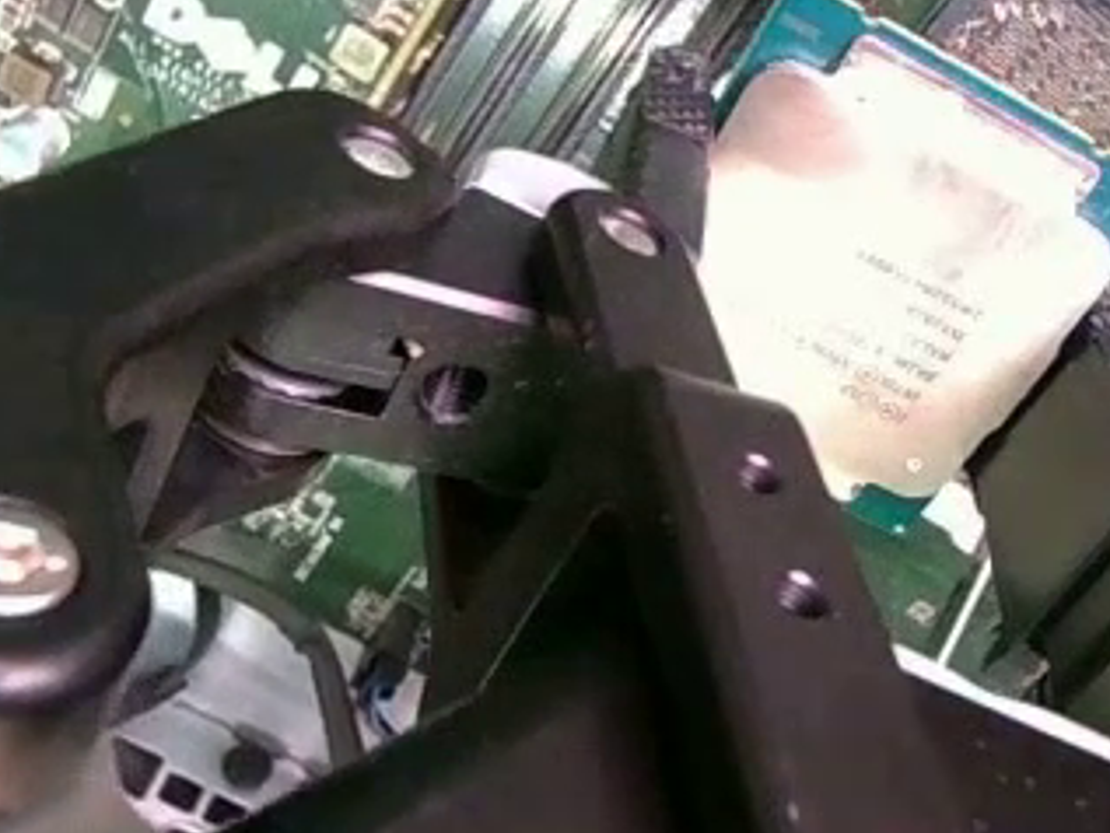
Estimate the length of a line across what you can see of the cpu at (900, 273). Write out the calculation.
Physical span ≈ 4.3 cm
Opposite edges: (711, 147), (1046, 370)
Apparent span = √((1046 - 711)² + (370 - 147)²) = 402 px
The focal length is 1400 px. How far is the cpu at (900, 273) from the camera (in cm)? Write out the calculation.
Depth = focal length · physical span / apparent span = 1400 · 4.3 / 402 = 15.0 cm
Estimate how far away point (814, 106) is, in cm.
13.4
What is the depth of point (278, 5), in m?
0.189
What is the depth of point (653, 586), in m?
0.079
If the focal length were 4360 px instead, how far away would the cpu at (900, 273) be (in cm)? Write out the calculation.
Depth = focal length · physical span / apparent span = 4360 · 4.3 / 402 = 46.6 cm
